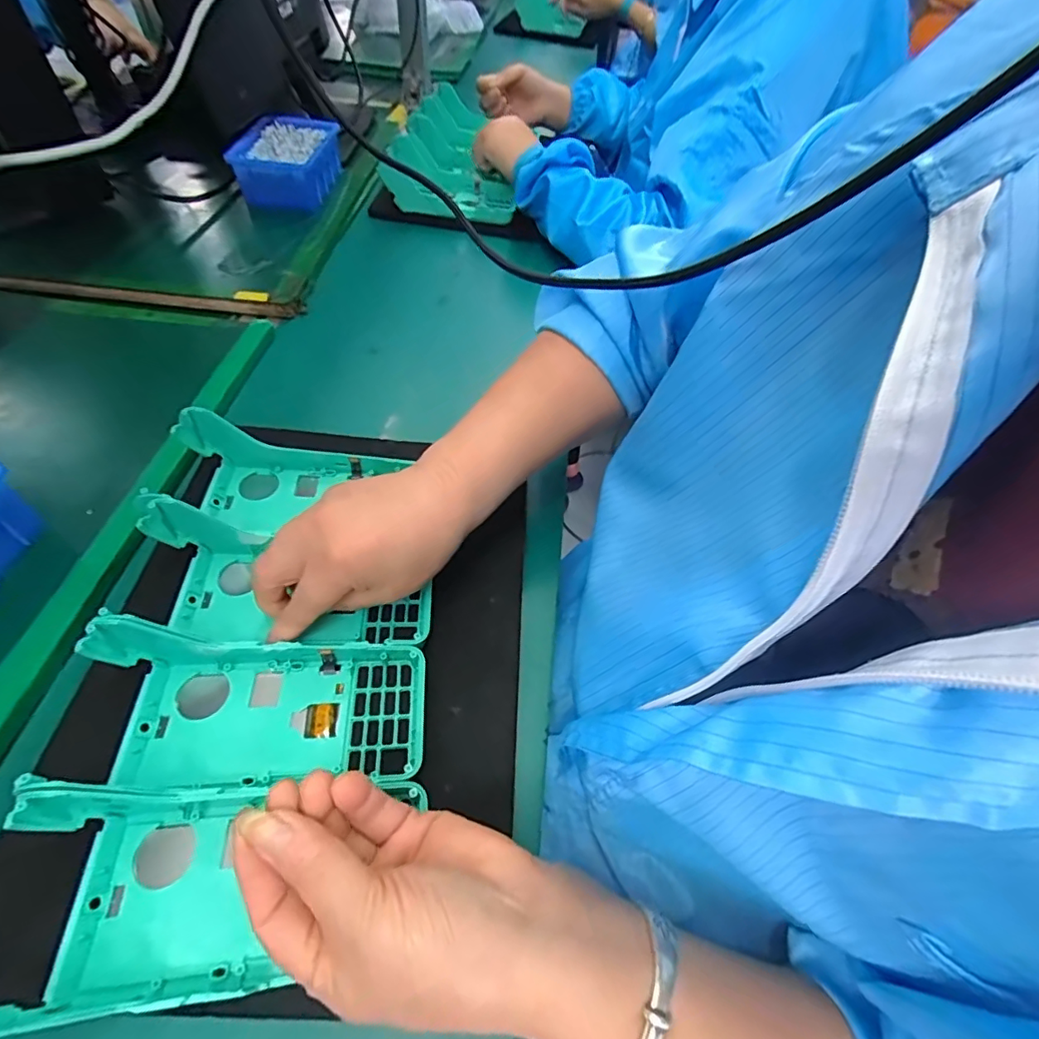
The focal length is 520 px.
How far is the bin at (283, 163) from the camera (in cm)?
64.2
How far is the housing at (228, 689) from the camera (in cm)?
27.2
